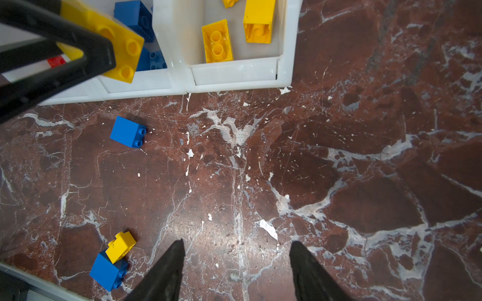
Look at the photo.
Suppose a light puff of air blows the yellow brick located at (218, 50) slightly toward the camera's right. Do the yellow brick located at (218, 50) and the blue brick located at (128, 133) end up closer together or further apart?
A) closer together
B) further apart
B)
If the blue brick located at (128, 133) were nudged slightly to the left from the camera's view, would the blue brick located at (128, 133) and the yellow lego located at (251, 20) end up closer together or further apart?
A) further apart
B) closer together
A)
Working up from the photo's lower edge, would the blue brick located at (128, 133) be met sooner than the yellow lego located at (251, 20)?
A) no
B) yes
B)
